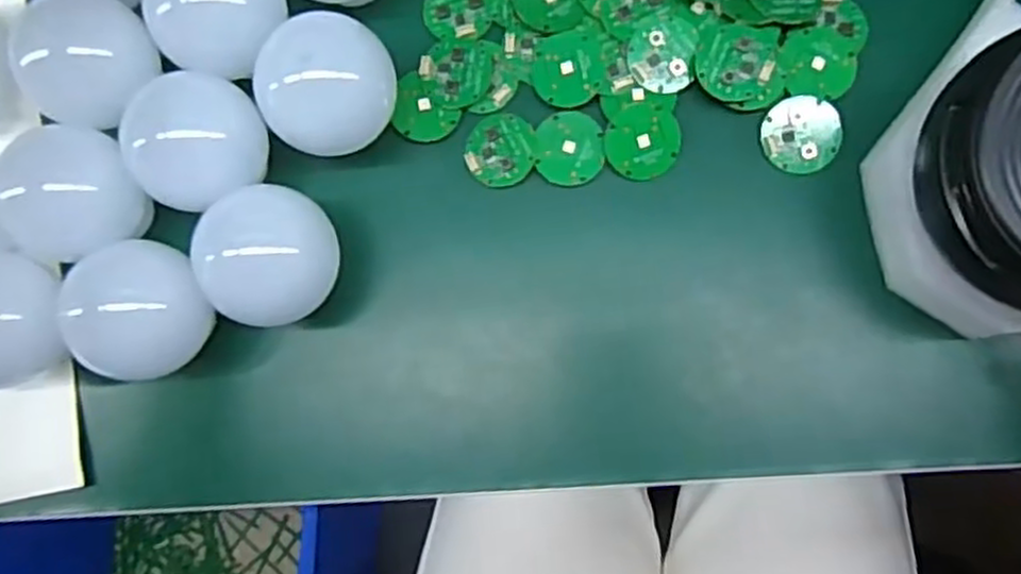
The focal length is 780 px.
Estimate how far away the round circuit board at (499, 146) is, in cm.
37.2
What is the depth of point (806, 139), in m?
0.357
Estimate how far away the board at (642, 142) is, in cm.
36.5
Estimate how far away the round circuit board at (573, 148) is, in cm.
36.8
